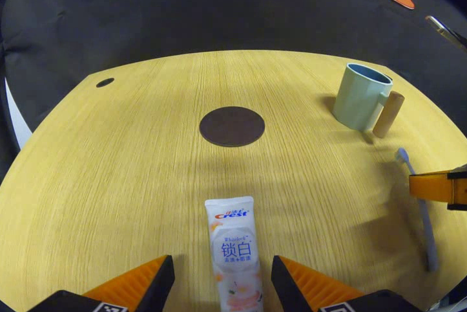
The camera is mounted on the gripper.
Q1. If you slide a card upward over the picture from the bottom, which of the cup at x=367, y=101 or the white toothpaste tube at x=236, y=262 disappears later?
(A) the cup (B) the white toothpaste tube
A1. A

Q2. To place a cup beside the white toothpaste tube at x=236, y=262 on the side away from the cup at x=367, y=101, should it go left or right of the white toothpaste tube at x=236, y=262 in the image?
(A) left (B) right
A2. A

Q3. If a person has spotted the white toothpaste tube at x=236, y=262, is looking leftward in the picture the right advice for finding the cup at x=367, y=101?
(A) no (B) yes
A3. A

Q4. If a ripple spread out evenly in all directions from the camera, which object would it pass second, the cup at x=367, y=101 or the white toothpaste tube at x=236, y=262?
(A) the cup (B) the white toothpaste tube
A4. A

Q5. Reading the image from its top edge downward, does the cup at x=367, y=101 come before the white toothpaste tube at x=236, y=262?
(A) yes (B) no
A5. A

